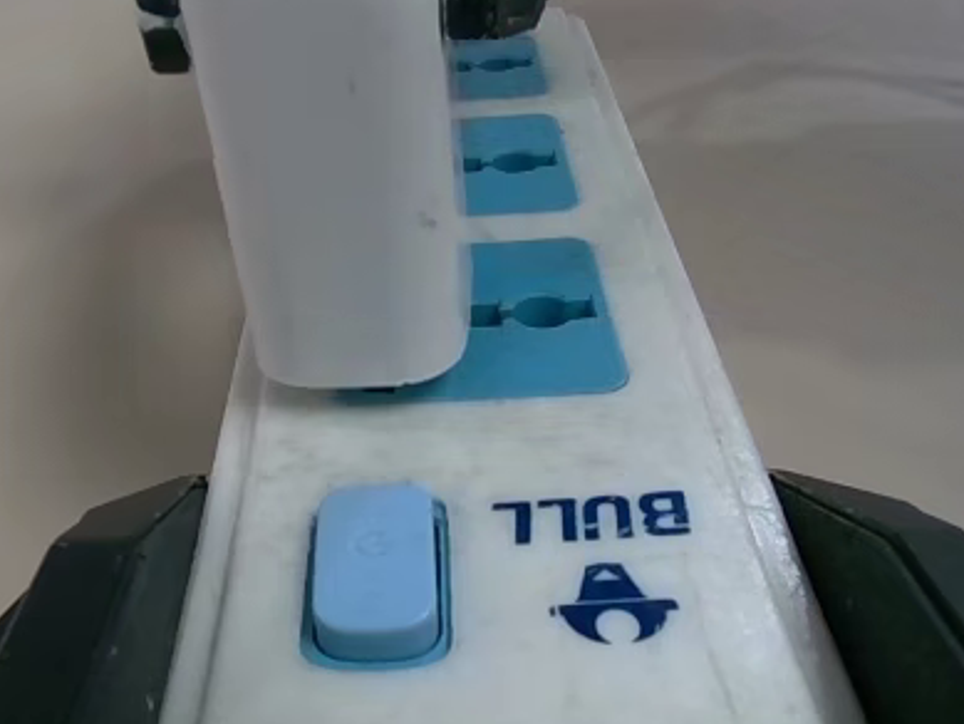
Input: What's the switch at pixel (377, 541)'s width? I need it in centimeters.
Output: 1.1 centimeters, roughly.
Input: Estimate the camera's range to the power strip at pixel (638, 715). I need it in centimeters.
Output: About 7.6 centimeters.
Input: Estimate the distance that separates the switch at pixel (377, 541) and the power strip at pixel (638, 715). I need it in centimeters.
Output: approx 2.6 centimeters
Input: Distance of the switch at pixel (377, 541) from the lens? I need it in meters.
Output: Estimated at 0.086 meters.
